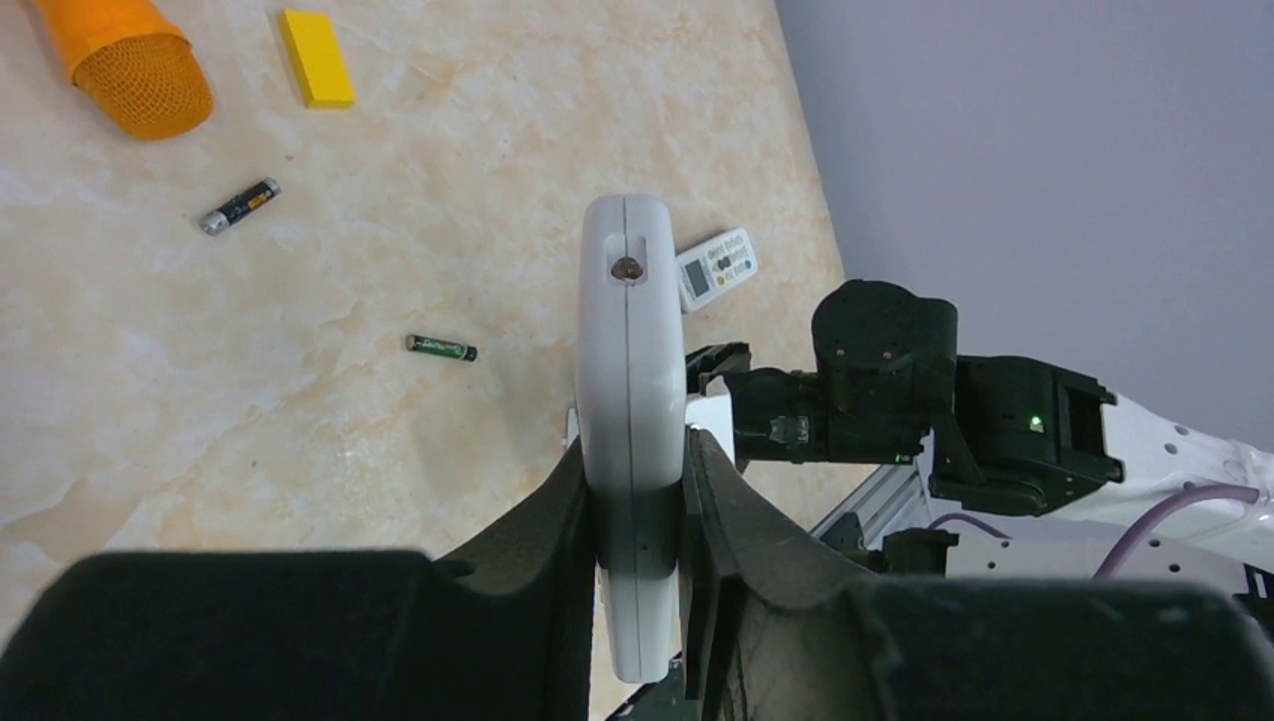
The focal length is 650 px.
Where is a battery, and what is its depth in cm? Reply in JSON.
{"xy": [263, 191], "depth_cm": 33.0}
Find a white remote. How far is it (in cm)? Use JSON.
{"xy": [718, 263], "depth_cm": 59.4}
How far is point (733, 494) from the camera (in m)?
0.11
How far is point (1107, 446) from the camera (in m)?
0.33
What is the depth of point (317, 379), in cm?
34.5
